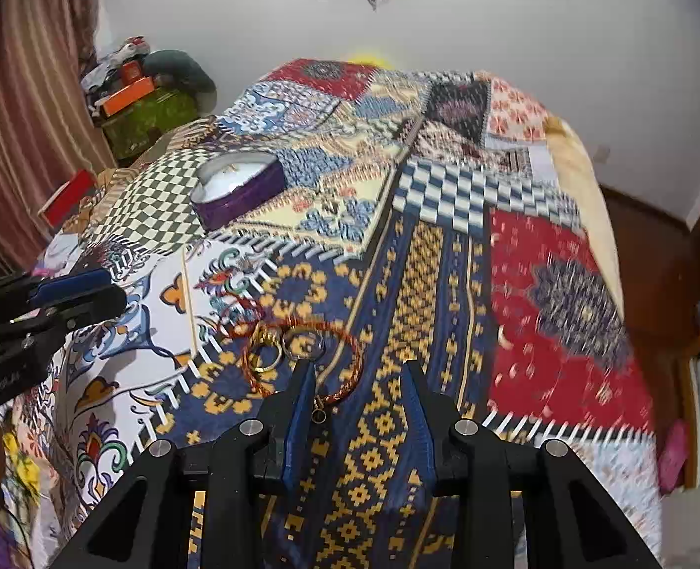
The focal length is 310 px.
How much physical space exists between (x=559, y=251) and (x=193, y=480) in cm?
30.2

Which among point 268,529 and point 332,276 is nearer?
point 268,529

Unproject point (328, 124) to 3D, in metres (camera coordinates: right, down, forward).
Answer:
(-0.042, -0.307, 0.532)

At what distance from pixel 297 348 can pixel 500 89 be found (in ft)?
2.337

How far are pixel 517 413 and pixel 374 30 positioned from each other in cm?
149.4

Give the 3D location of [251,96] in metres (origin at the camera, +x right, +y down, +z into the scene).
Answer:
(-0.208, -0.399, 0.539)

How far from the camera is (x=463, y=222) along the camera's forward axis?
25.6 cm

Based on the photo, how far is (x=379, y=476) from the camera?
117 millimetres

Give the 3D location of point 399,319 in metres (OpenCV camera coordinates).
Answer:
(0.029, 0.021, 0.182)

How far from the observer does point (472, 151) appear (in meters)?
0.398

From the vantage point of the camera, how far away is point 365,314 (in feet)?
0.586

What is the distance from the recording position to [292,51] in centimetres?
117.6

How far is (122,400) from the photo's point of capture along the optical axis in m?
0.121

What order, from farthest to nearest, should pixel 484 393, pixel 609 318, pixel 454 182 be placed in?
pixel 454 182 > pixel 609 318 > pixel 484 393

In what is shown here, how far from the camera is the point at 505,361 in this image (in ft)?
0.533

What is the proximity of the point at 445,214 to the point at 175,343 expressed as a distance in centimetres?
23.4

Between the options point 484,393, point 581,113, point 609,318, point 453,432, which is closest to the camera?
point 453,432

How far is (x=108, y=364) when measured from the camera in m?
0.139

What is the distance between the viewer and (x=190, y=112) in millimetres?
1424

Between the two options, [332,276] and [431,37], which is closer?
[332,276]

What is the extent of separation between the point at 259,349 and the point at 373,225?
13.1cm

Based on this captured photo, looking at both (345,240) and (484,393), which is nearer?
(484,393)

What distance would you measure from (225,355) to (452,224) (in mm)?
206
